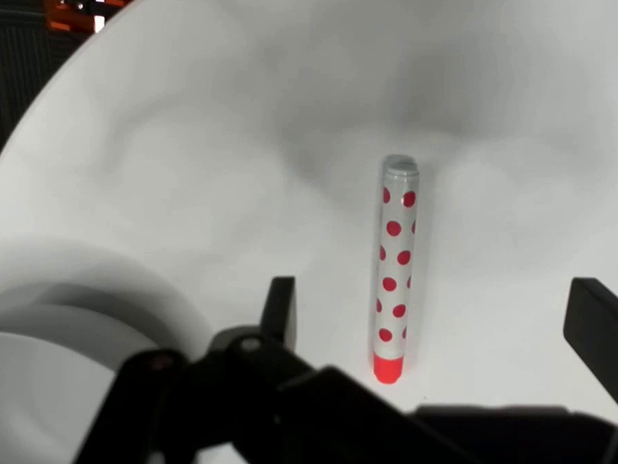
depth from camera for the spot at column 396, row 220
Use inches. roughly 10.0 in
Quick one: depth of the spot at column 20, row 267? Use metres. roughly 0.301 m
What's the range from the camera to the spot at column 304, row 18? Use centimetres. roughly 23.5 cm
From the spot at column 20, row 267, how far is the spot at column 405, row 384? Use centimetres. roughly 24.0 cm
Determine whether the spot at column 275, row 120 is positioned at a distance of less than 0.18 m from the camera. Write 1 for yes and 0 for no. 0
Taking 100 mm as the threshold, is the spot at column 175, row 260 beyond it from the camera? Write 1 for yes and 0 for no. 1
